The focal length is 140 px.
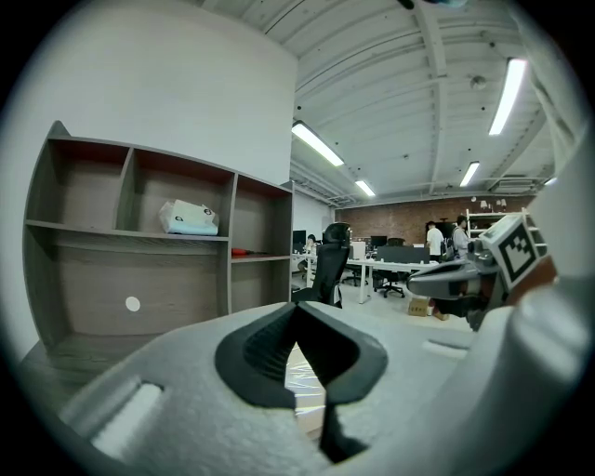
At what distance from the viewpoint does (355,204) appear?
15.808 feet

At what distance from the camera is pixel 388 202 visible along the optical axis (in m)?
4.203

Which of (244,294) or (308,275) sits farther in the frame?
(308,275)

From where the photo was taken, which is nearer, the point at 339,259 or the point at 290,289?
the point at 290,289

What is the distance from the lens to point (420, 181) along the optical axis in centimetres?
303.3

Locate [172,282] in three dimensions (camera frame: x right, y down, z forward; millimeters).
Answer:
(-405, 150, 355)

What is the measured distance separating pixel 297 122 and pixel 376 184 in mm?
3322

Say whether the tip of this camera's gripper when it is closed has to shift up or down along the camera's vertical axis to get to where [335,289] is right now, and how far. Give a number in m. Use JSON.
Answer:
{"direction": "down", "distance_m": 0.414}

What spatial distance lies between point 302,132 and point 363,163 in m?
1.911

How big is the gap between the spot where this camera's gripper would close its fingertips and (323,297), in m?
1.178

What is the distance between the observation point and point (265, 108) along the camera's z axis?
1.961ft

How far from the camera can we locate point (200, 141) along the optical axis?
400mm

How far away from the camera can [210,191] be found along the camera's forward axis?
449 millimetres

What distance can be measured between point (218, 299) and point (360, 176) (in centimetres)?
397.3

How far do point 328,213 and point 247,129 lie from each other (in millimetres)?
5031

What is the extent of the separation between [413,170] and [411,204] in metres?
1.598

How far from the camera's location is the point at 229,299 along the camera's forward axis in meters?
0.381

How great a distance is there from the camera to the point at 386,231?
168.08 inches

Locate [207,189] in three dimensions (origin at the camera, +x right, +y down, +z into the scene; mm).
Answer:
(-321, -170, 441)

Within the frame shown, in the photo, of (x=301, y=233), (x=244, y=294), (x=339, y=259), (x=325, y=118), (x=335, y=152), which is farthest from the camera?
(x=301, y=233)

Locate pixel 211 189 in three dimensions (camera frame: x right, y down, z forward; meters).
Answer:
(-0.311, -0.172, 0.450)

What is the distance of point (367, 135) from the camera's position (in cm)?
191.6

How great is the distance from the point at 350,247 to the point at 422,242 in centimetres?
324.0

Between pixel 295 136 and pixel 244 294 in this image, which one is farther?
pixel 295 136

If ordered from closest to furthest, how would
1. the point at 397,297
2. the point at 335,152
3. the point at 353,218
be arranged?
1. the point at 335,152
2. the point at 397,297
3. the point at 353,218

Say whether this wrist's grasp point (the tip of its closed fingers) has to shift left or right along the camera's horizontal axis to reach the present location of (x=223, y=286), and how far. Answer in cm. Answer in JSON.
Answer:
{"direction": "left", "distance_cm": 24.3}

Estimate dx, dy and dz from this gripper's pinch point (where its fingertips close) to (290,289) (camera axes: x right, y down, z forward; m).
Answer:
(-0.035, 0.172, 0.457)
